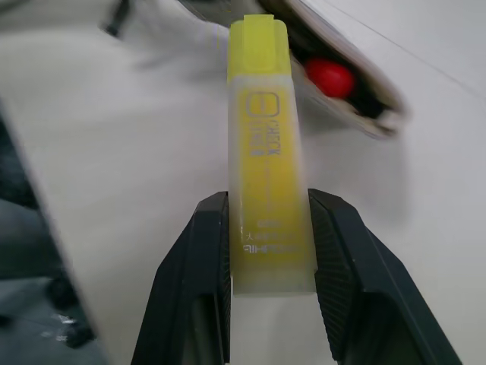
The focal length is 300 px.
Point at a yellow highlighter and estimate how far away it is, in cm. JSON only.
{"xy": [272, 251], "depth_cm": 8.0}
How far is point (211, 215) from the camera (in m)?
0.08
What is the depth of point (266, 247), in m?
0.08
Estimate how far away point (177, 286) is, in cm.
6.1
